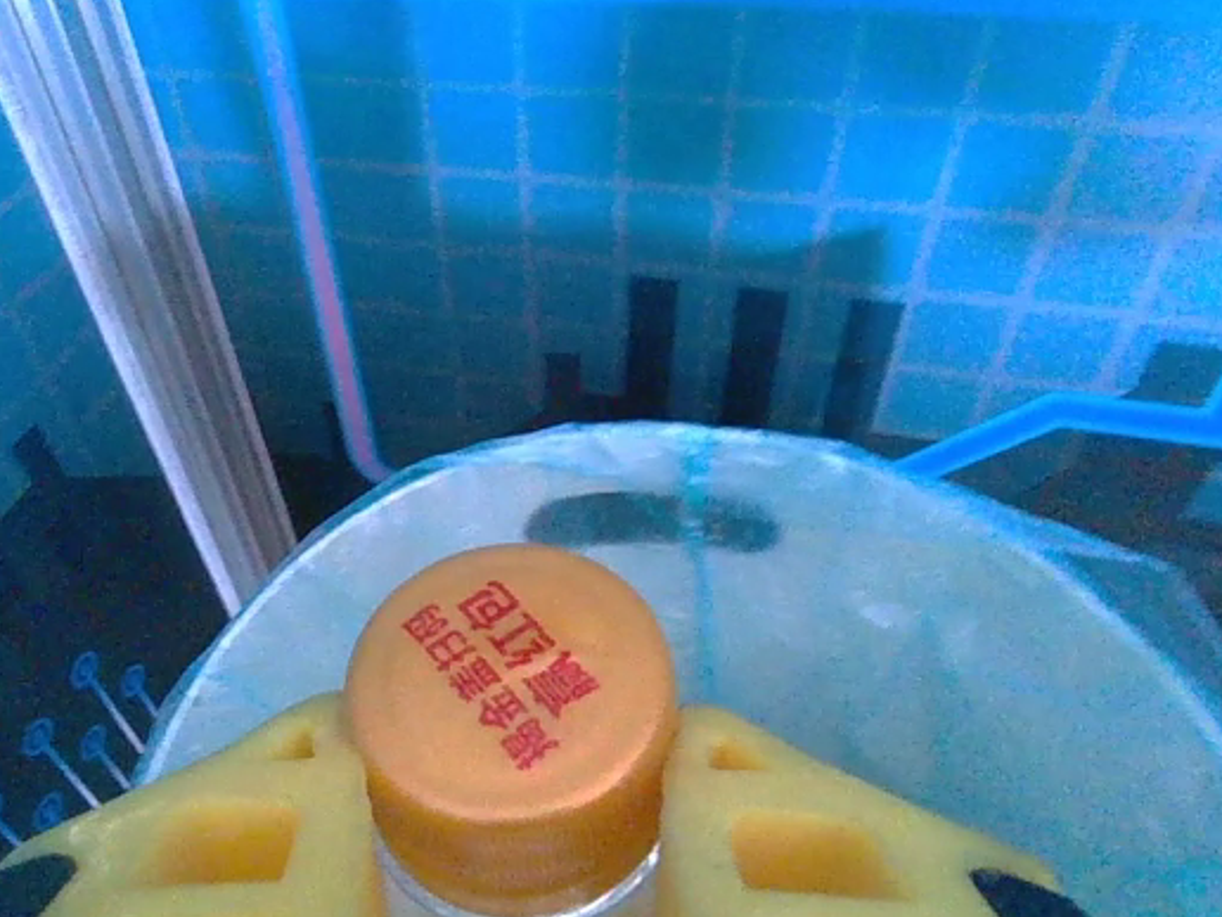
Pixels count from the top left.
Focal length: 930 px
<question>Tell me if the amber cap is wider than 1 centimetre. Yes or no?</question>
<answer>yes</answer>
